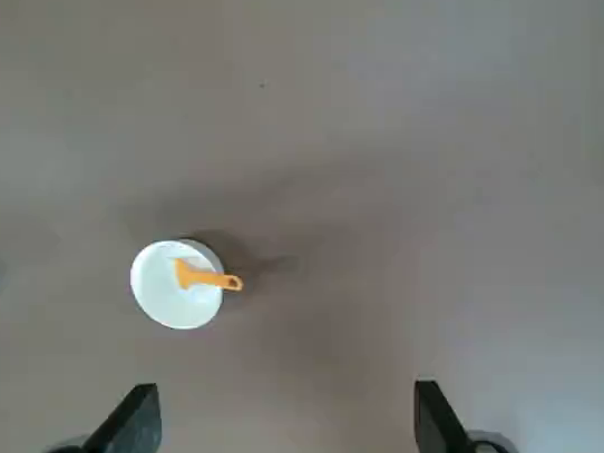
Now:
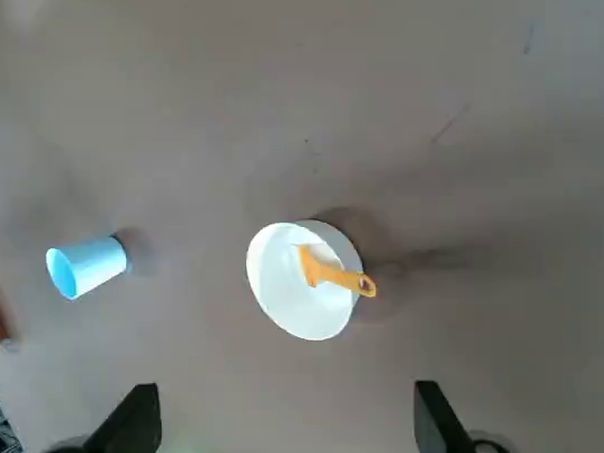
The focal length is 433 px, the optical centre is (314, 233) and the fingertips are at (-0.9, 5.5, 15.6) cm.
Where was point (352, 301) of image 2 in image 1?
[221, 296]
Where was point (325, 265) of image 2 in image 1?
[197, 272]
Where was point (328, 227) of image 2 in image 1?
[197, 243]
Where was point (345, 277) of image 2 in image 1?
[217, 278]
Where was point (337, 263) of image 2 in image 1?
[208, 269]
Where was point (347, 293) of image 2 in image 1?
[215, 291]
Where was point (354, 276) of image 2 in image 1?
[225, 277]
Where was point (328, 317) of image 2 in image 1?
[199, 312]
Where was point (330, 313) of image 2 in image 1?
[200, 308]
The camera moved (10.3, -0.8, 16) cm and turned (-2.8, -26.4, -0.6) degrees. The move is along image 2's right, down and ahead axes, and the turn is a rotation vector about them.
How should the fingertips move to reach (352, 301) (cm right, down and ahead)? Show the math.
Match in image 1: (221, 296)
Lens distortion: small
With the camera's turn undone = (221, 296) rotated by (2.8, 26.4, 0.6) degrees = (424, 275)
Parallax in x = 424 - 352 = 72 px
Pixels from centre = 424 - 314 = 110 px
Depth = (focal length * move right - pixels from centre * move ahead) / parallax = (433 * 10.3 - 110 * 16) / 72 = (4459.9 - 1760) / 72 = 2699.9 / 72 = 37.5 cm
Right of the camera = (x - centre x) * depth / focal length = (352 - 314) * 37.5 / 433 = 3.3 cm
Down from the camera = (y - centre y) * depth / focal length = (301 - 233) * 37.5 / 433 = 5.9 cm
Offset = (right, down, depth) - fingertips = (3.3, 5.9, 37.5) - (-0.9, 5.5, 15.6) = (4.2, 0.4, 21.9) cm
Between the fingers? no
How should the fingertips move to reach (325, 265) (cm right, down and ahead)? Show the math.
Match in image 1: (197, 272)
Lens distortion: small
With the camera's turn undone = (197, 272) rotated by (2.8, 26.4, 0.6) degrees = (400, 250)
Parallax in x = 400 - 325 = 75 px
Pixels from centre = 400 - 314 = 86 px
Depth = (focal length * move right - pixels from centre * move ahead) / parallax = (433 * 10.3 - 86 * 16) / 75 = (4459.9 - 1376) / 75 = 3083.9 / 75 = 41.1 cm
Right of the camera = (x - centre x) * depth / focal length = (325 - 314) * 41.1 / 433 = 1.0 cm
Down from the camera = (y - centre y) * depth / focal length = (265 - 233) * 41.1 / 433 = 3.0 cm
Offset = (right, down, depth) - fingertips = (1.0, 3.0, 41.1) - (-0.9, 5.5, 15.6) = (1.9, -2.5, 25.5) cm
Between the fingers? no
